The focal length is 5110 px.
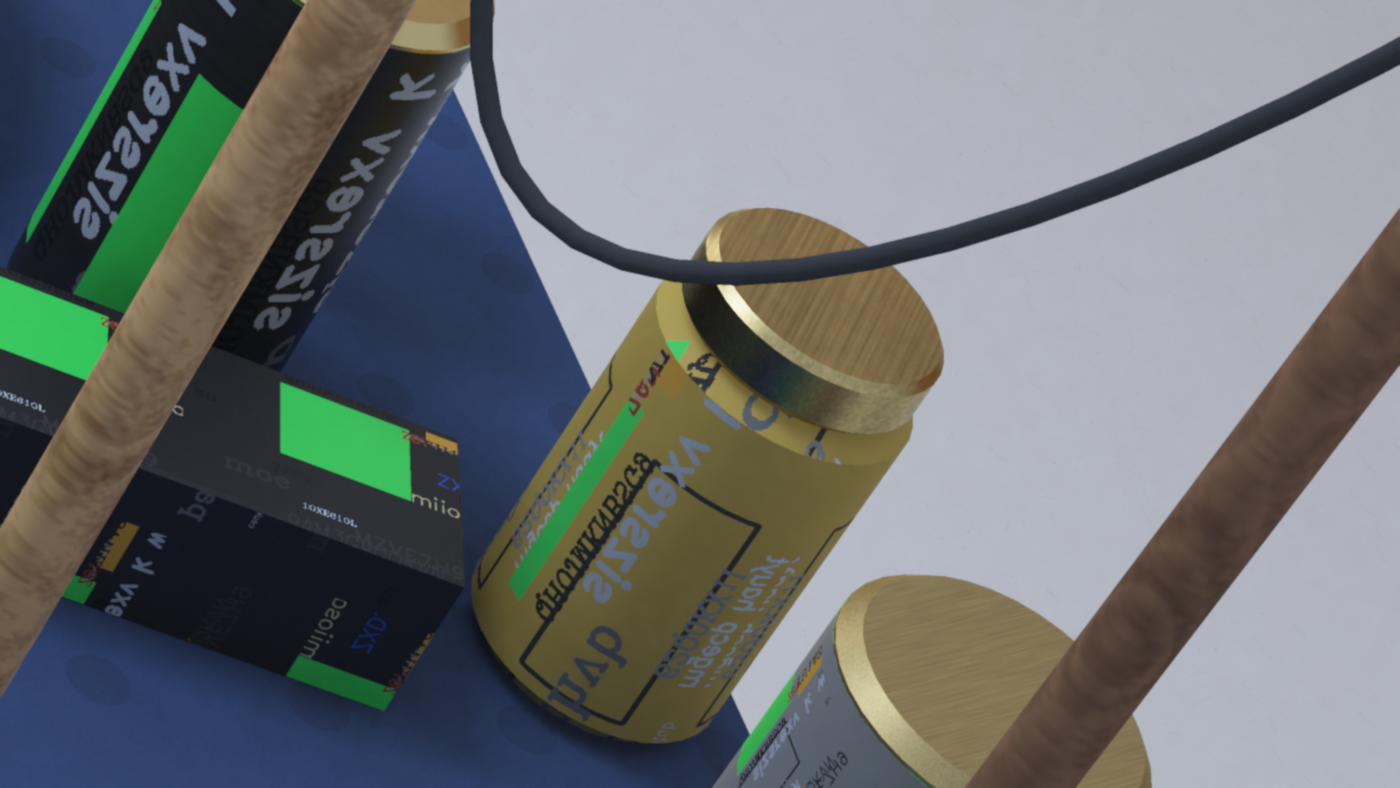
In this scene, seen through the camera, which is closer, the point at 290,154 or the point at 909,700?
the point at 290,154

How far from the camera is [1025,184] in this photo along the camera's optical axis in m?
2.788

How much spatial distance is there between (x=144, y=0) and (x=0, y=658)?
362 mm

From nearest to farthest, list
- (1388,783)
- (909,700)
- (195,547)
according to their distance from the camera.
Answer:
1. (909,700)
2. (195,547)
3. (1388,783)

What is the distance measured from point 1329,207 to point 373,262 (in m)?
1.769

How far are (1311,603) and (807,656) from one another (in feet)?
5.249

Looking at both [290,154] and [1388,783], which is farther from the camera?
[1388,783]

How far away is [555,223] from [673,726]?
0.301 metres

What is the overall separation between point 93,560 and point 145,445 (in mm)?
164

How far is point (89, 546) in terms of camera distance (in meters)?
0.934

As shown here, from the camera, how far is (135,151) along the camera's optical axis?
1109 mm

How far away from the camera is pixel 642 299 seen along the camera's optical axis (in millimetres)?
2506

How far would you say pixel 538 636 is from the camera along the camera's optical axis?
1.127 m

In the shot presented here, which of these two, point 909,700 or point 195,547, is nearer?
point 909,700

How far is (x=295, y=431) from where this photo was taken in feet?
3.605

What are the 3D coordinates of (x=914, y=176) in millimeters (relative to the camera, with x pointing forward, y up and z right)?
(2733, 116, 115)

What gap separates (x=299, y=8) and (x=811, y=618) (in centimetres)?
131.6

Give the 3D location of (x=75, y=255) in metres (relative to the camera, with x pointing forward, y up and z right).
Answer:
(1.126, 0.031, -0.138)

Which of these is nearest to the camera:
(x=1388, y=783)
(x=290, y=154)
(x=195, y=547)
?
(x=290, y=154)

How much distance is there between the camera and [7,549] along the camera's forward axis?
3.060ft

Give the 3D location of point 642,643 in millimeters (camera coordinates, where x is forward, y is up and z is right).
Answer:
(1118, -55, -13)

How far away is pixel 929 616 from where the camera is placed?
3.400 ft

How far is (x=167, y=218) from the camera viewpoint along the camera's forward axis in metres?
1.109
